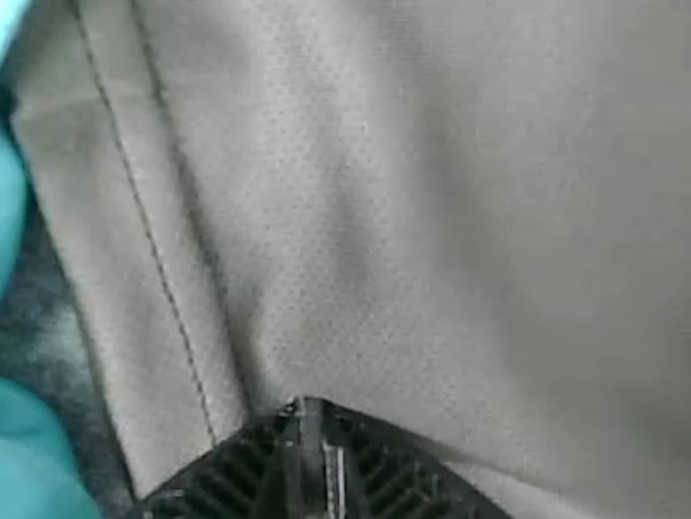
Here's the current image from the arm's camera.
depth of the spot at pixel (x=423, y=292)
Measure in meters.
Around 0.14 meters.

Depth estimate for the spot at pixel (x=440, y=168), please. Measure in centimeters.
13 centimeters from the camera.

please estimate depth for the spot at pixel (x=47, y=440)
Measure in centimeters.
It's roughly 12 centimeters from the lens.

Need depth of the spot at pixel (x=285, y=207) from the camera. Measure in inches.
Roughly 5 inches.

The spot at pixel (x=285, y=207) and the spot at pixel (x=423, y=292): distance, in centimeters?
Close to 3 centimeters.

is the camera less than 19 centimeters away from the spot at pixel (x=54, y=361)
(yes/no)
yes

